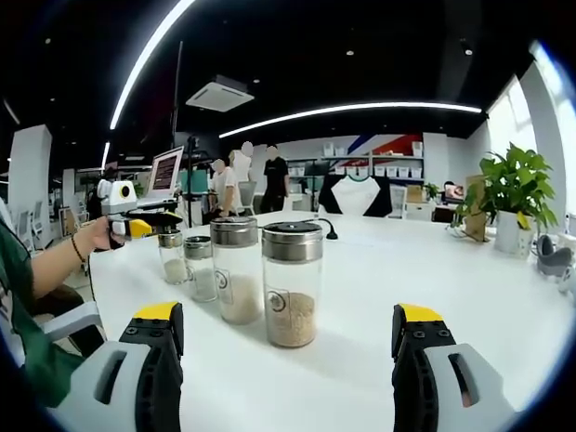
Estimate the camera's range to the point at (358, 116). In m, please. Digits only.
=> 4.361
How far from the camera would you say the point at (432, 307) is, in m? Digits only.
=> 0.197
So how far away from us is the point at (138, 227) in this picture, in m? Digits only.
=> 0.246
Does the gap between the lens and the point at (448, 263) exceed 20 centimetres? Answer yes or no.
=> Yes
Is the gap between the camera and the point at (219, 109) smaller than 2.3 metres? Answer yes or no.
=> No
